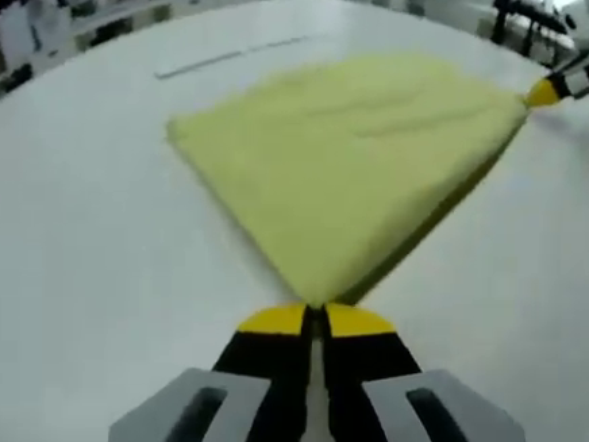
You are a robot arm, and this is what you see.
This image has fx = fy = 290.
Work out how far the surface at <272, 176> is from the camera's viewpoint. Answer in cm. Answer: 17.7 cm
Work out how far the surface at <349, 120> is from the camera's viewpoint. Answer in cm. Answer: 21.9 cm
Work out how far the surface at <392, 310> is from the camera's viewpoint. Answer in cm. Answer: 12.7 cm
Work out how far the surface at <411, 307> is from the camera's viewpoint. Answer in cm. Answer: 12.7 cm
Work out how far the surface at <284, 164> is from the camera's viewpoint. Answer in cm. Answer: 18.5 cm
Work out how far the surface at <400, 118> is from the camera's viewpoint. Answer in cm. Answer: 22.4 cm
